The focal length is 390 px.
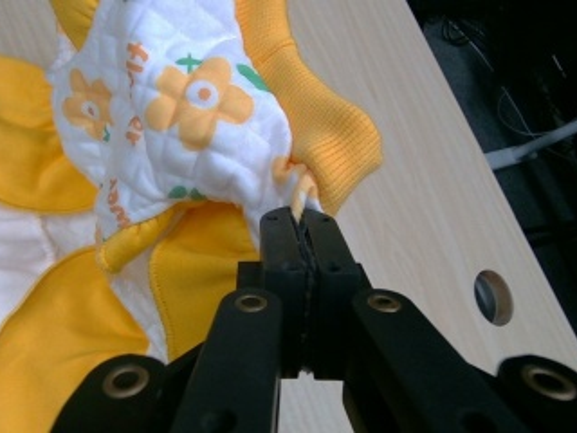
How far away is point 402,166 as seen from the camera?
0.363m

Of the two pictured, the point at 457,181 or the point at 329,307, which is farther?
the point at 457,181

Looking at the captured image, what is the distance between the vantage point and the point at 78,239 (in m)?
0.215

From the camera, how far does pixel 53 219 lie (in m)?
0.211

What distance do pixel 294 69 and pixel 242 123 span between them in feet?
0.093

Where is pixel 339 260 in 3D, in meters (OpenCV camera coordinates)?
(0.010, 0.009, 0.080)

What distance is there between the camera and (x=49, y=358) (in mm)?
187

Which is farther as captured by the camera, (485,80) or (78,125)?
(485,80)

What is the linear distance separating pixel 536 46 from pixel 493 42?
19.7 cm

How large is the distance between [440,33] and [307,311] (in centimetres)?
188.7

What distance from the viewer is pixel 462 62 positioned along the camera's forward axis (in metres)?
1.682

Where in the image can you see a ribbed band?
[330,127]

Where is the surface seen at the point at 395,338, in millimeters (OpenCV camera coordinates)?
(16, 19, 61)

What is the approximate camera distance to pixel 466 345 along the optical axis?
0.335 metres

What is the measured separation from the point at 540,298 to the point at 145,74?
431mm

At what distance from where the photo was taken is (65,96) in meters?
0.135

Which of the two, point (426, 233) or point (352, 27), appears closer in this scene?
point (426, 233)

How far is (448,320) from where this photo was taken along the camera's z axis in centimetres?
33.4
